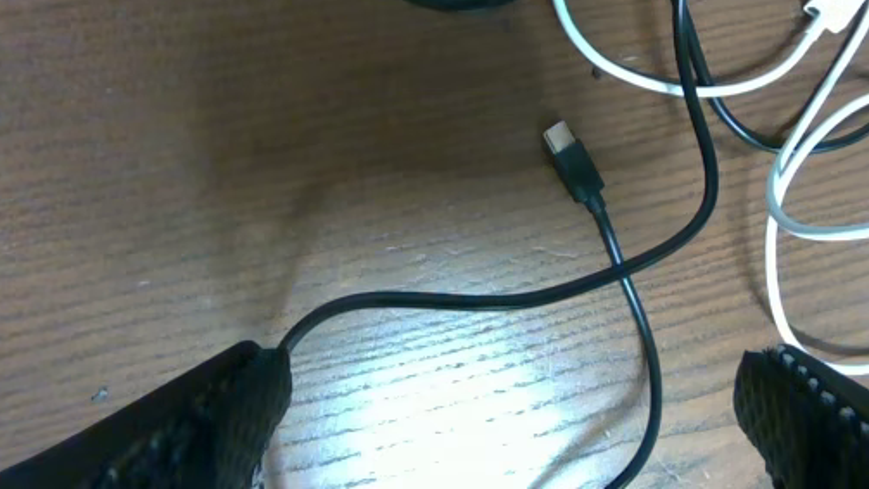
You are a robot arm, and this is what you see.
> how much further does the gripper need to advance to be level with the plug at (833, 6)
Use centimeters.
11.3
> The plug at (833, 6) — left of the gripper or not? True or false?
False
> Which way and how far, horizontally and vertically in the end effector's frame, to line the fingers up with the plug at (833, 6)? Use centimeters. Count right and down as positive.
[10.2, -4.4]
